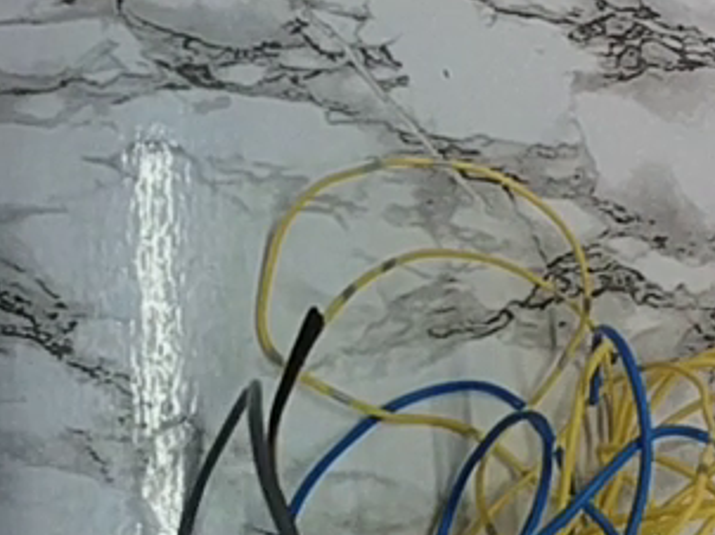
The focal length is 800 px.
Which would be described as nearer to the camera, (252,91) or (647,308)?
(252,91)

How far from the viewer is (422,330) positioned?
16.2 centimetres

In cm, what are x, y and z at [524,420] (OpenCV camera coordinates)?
(3.3, 3.0, 15.4)

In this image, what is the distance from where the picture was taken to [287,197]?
0.519ft

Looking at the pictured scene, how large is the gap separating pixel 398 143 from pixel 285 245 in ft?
0.12

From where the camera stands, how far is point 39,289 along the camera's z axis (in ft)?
0.45

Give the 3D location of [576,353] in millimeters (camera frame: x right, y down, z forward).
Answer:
(49, 19, 175)

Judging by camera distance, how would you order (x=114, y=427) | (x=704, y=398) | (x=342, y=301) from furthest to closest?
1. (x=704, y=398)
2. (x=342, y=301)
3. (x=114, y=427)

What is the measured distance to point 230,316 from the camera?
14.8 cm

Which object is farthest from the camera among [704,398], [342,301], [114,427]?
[704,398]

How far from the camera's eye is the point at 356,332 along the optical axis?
0.16m

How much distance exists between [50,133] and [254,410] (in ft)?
0.21

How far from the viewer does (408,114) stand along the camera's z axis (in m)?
0.17

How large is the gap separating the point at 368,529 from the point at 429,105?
3.63 inches

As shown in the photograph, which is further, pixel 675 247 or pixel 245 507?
pixel 675 247

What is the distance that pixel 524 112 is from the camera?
18.7 cm

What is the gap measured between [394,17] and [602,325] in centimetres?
8.4

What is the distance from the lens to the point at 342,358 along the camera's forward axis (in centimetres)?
15.4

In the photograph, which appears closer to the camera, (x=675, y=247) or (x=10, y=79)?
(x=10, y=79)

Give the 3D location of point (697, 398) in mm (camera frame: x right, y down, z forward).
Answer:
(85, 32, 186)

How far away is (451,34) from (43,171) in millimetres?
99

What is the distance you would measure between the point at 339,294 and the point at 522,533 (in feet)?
0.19

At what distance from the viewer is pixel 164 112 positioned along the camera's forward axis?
153mm
